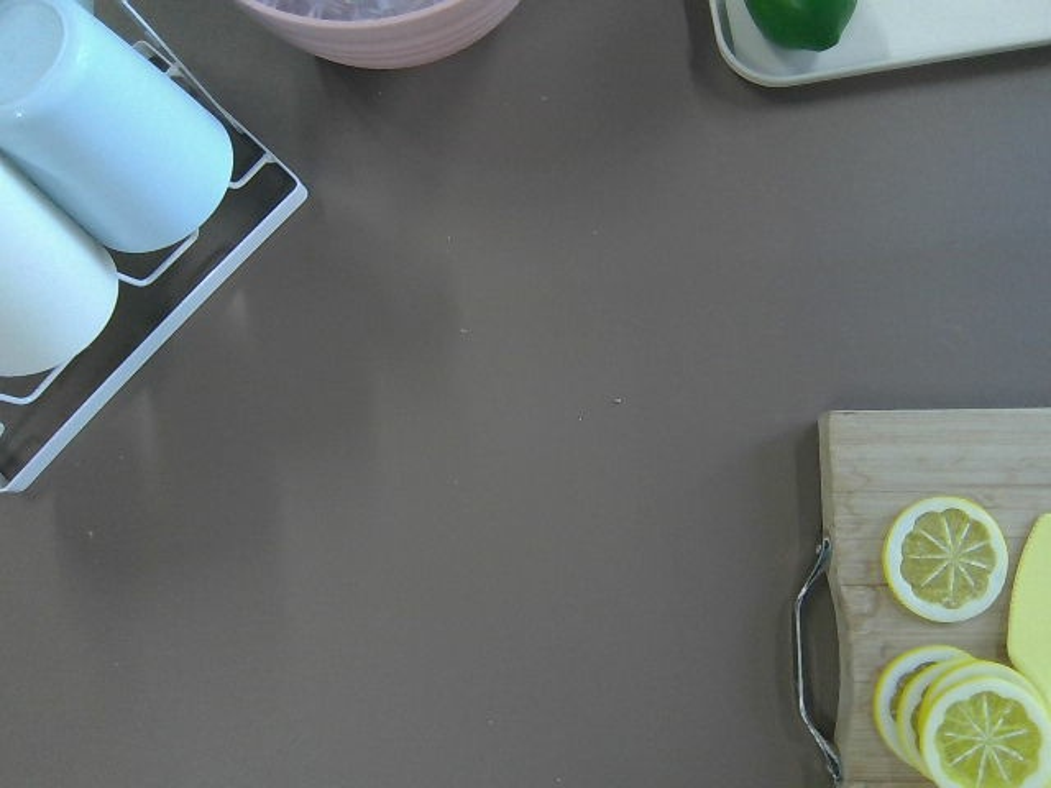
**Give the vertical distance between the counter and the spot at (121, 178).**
It's 0.118 m up.

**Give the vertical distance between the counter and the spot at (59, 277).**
It's 0.106 m up.

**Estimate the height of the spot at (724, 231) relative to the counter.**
Its height is 0.000 m.

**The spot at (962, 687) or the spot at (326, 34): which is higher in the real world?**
The spot at (326, 34) is higher.

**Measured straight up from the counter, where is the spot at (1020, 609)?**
Its height is 0.018 m.

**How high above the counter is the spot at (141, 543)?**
Its height is 0.000 m.

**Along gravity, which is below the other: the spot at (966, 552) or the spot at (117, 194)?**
It's the spot at (966, 552).

